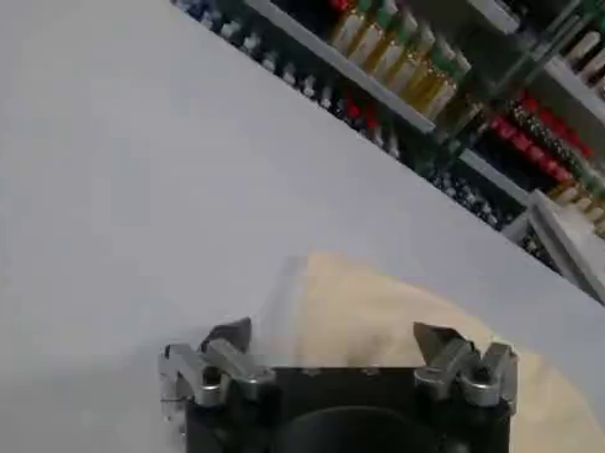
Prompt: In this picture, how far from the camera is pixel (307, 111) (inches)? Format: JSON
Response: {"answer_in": 20.4}

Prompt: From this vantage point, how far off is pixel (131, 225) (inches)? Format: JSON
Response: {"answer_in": 9.0}

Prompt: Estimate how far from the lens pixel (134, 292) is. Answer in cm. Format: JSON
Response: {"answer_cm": 20.1}

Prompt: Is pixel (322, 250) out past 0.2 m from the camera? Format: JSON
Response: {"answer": true}

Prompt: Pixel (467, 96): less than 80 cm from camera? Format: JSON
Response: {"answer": false}

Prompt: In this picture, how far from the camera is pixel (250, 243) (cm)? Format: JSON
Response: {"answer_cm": 27.9}

